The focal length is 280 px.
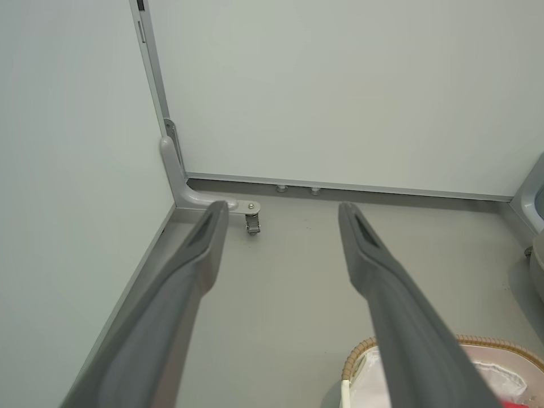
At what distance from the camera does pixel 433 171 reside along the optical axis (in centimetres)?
73.5

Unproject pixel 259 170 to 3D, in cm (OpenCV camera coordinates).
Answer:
(-3.4, -9.4, 78.1)

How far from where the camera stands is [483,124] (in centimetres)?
64.7

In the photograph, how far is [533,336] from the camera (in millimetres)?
535

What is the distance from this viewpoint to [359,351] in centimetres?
35.3

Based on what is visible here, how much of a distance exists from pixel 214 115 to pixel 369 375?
0.60 metres

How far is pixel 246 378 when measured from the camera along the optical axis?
44.5 cm

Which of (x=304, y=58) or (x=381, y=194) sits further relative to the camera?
(x=381, y=194)

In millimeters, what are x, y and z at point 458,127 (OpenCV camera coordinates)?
(456, -186, 661)

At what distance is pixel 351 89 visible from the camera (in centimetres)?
63.1

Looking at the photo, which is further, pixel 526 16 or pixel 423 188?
pixel 423 188

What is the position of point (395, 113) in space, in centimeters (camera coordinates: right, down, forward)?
(29.8, -21.7, 65.6)

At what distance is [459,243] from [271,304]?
1.689 ft

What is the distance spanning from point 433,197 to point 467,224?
0.12 meters

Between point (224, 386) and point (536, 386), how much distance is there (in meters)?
0.44

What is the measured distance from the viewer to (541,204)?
2.433ft

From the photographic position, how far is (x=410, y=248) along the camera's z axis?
0.67 metres

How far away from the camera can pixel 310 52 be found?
1.952ft

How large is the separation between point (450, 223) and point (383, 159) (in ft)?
0.86

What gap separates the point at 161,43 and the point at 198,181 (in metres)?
0.36

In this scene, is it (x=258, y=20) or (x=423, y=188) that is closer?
(x=258, y=20)
